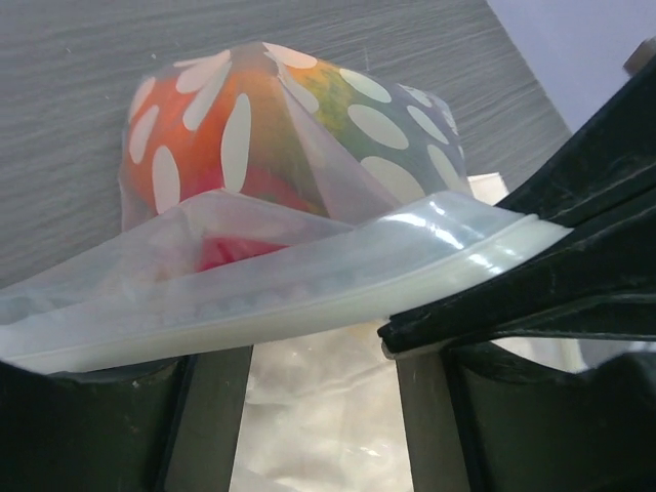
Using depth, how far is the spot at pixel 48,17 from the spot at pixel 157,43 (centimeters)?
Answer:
6.8 cm
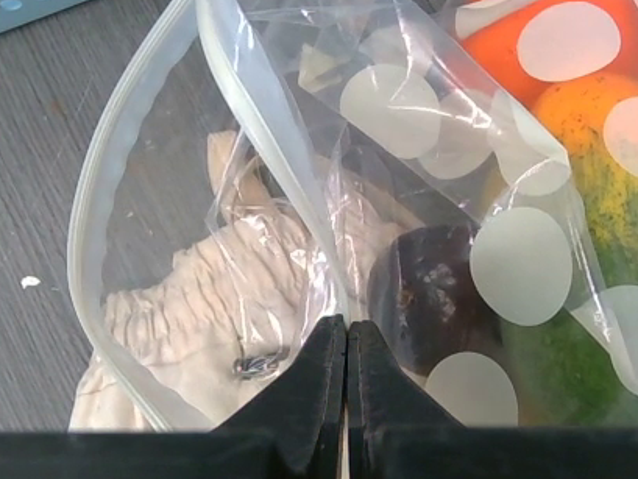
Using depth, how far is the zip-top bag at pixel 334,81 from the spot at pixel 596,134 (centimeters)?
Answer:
7.0 cm
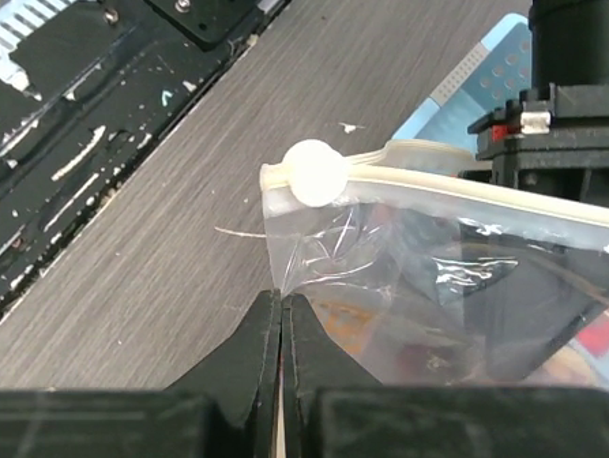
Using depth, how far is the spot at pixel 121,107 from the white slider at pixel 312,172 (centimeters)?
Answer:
26.4 cm
